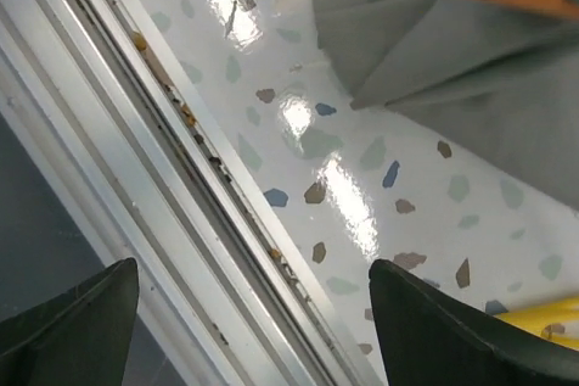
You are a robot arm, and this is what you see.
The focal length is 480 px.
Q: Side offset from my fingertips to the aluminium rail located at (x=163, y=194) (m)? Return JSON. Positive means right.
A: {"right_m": -0.060}
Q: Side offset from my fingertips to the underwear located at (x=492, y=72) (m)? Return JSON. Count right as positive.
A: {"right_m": 0.113}
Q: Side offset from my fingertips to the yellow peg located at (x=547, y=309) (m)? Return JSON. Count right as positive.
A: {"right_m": 0.162}
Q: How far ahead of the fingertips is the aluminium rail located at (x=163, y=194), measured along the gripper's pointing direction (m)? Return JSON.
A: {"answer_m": 0.127}
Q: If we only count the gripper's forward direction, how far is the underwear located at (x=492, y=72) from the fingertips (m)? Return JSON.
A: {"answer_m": 0.115}
